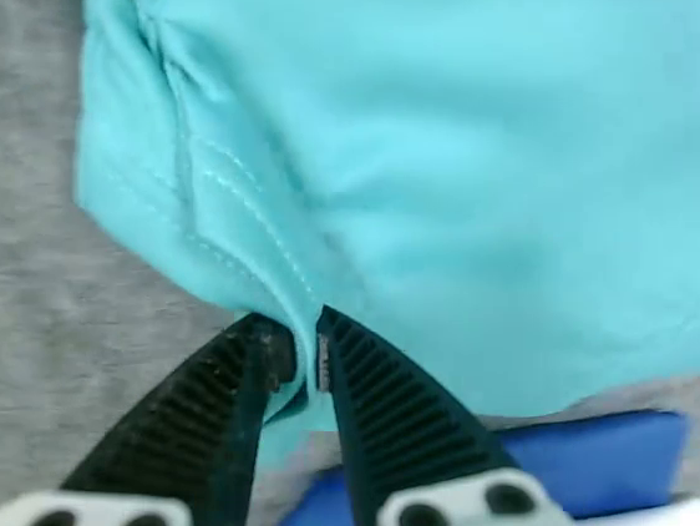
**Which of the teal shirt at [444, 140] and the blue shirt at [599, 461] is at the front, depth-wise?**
The teal shirt.

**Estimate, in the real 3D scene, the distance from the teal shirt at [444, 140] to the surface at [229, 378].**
About 3 inches.

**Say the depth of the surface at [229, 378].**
About 4 inches.

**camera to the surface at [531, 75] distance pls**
About 6 inches.

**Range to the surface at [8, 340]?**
About 7 inches.

